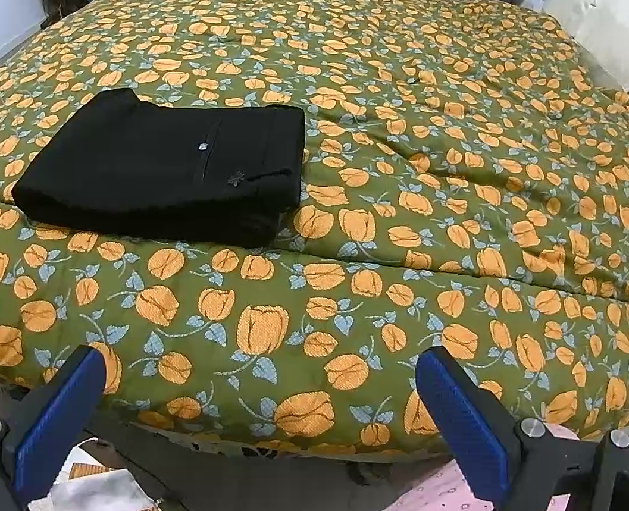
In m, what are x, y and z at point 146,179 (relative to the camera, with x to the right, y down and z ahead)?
(-0.178, -0.082, 0.356)

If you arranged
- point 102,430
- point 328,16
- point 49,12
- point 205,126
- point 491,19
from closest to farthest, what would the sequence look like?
1. point 205,126
2. point 102,430
3. point 328,16
4. point 491,19
5. point 49,12

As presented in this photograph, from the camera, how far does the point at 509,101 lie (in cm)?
74.9

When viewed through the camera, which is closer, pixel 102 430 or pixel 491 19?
pixel 102 430

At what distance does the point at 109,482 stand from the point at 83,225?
0.266 m

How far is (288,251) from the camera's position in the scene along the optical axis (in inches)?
15.74

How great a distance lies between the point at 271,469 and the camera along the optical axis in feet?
2.184

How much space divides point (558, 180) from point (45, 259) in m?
0.740

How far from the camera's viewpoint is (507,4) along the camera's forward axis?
1156mm

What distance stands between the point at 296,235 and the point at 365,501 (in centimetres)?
62.4

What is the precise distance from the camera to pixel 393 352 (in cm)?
33.6

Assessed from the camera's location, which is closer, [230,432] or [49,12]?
[230,432]

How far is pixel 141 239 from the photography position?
1.163 ft

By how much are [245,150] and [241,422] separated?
11.00 inches

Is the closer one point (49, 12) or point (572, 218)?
point (572, 218)

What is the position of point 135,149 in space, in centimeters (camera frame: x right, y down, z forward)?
(-21.1, -12.7, 38.7)

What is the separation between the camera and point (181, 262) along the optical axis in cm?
34.8

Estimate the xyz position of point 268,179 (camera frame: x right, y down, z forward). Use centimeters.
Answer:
(-4.5, -7.4, 35.4)

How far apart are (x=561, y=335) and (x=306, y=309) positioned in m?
0.327

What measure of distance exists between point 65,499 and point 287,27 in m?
0.975

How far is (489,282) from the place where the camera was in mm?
414

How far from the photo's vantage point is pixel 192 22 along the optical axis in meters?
0.732

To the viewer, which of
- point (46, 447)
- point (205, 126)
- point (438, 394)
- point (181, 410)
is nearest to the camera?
point (46, 447)
